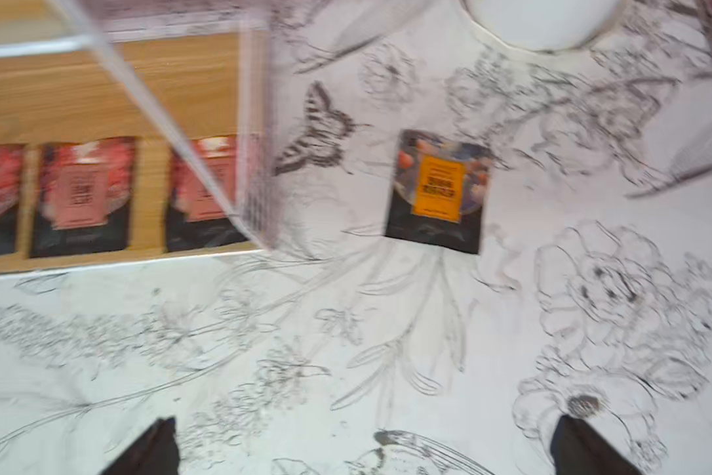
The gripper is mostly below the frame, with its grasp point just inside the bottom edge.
How far are the fingers' ends from the bottom board at pixel 32,100?
(A) 30.5 inches
(B) 17.2 inches
(C) 9.7 inches
(D) 54.1 inches
(B) 17.2 inches

